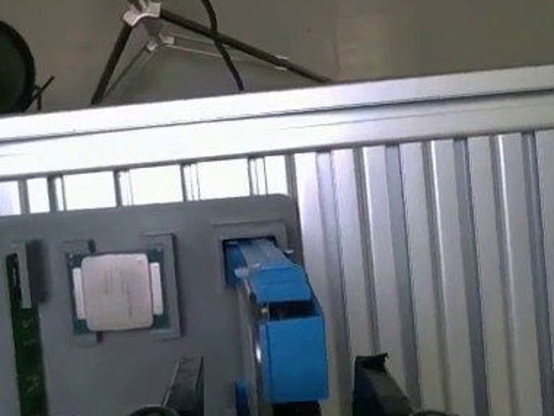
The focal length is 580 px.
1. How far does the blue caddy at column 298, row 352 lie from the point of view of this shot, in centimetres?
about 18.1 cm
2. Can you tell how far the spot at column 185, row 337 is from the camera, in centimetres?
about 32.7 cm
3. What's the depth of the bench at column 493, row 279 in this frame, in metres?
about 0.355 m
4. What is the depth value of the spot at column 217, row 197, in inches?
about 13.2 in
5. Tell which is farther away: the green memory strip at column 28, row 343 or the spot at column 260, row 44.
the spot at column 260, row 44
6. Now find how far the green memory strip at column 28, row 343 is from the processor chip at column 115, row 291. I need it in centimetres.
about 5.7 cm
